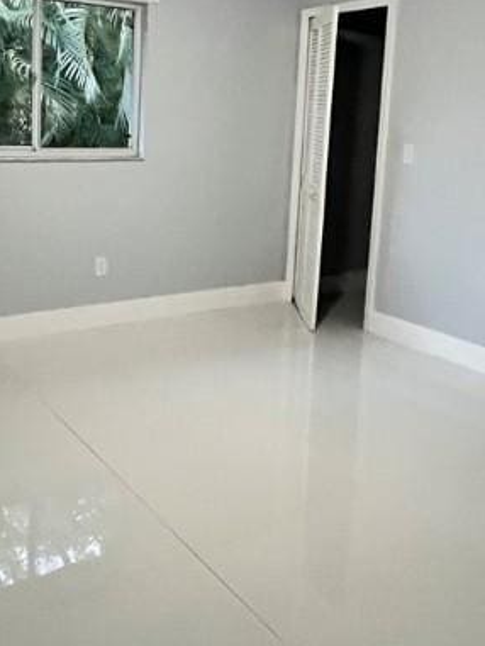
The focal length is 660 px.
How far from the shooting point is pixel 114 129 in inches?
159

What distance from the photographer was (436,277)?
410 cm

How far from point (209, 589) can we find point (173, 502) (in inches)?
17.2

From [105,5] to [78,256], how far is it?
62.1 inches

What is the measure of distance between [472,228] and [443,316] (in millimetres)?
556

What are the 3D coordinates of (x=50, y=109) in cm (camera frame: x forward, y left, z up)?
(372, 116, 129)

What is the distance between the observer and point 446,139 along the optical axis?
12.8 ft

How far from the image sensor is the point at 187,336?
13.7ft

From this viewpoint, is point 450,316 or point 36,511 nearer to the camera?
point 36,511

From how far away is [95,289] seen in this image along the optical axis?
4.16m

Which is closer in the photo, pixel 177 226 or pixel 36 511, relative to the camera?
pixel 36 511

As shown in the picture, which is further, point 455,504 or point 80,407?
point 80,407

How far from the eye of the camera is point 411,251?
4201 millimetres

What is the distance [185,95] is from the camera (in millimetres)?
4159

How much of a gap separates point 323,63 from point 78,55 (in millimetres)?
1632

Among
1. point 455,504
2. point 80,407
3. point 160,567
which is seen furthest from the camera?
point 80,407

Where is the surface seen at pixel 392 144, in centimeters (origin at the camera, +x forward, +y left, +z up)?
(419, -94, 114)

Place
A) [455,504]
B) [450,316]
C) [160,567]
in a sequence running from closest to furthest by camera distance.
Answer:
1. [160,567]
2. [455,504]
3. [450,316]

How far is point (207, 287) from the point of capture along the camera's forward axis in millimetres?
4704

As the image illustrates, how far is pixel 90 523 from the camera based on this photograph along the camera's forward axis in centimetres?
229

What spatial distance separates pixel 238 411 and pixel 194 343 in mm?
935

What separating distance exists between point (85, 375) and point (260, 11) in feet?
9.02

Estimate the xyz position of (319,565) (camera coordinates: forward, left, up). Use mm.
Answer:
(2205, -218, -716)
